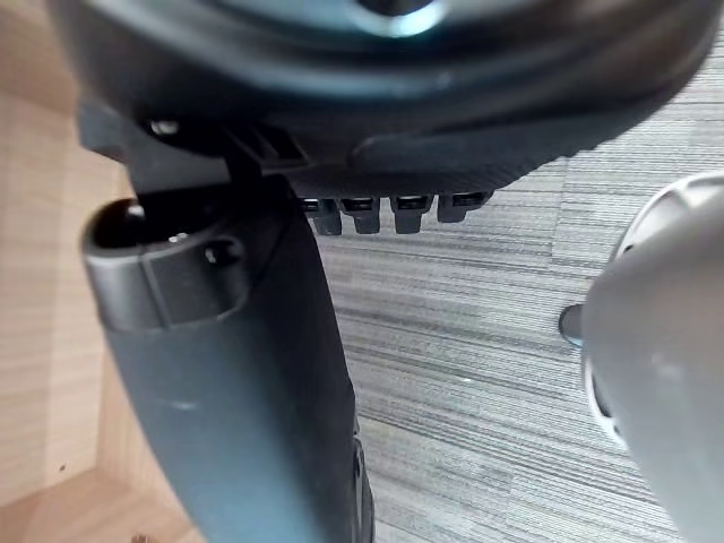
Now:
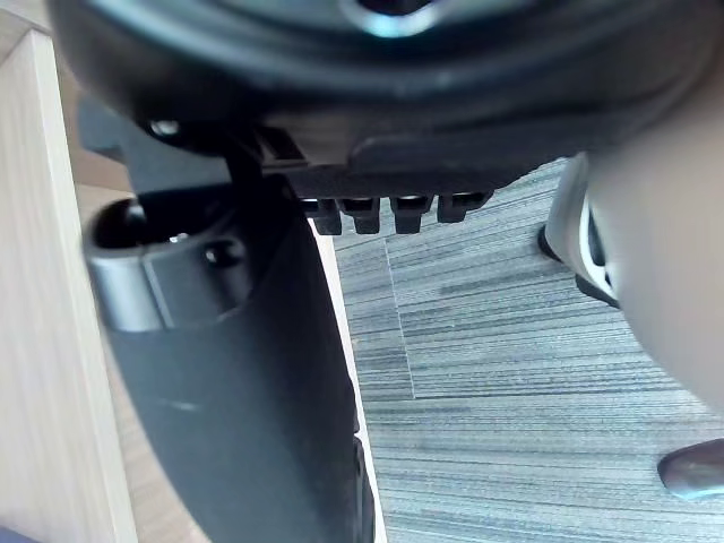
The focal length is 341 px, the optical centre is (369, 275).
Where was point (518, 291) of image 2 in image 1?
[381, 329]
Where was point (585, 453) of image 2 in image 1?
[387, 474]
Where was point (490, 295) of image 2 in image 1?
[360, 325]
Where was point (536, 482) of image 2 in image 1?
hidden
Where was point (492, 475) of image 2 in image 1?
hidden
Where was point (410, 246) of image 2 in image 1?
hidden
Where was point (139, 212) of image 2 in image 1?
on the gripper
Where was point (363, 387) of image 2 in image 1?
hidden
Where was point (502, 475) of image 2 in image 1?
hidden
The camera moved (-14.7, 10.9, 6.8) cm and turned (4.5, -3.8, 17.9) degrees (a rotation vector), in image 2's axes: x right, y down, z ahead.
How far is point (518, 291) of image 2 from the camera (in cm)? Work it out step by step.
In image 1: (381, 329)
Lens distortion: small
Without the rotation = (381, 329) rotated by (-4.5, 3.8, -17.9) degrees = (424, 347)
Disparity in x = 424 - 518 = -94 px
Pixels from centre = 424 - 369 = 55 px
Depth = (focal length * move right - pixels from centre * move ahead) / disparity = (341 * (-14.7) - 55 * 6.8) / (-94) = (-5012.7 - 374) / (-94) = -5386.7 / (-94) = 57.3 cm
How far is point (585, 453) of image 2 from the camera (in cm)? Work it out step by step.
In image 1: (387, 474)
Lens distortion: small
Without the rotation = (387, 474) rotated by (-4.5, 3.8, -17.9) degrees = (480, 494)
Disparity in x = 480 - 585 = -105 px
Pixels from centre = 480 - 369 = 111 px
Depth = (focal length * move right - pixels from centre * move ahead) / disparity = (341 * (-14.7) - 111 * 6.8) / (-105) = (-5012.7 - 754.8) / (-105) = -5767.5 / (-105) = 54.9 cm
